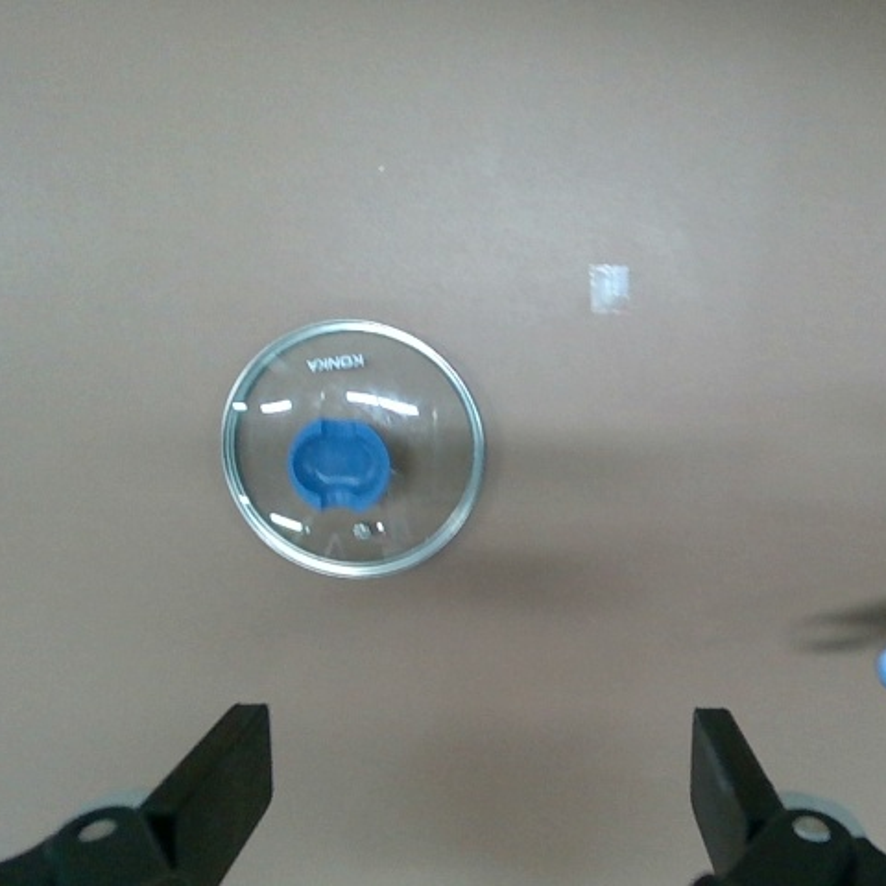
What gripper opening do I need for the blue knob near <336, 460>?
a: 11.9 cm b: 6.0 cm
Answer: b
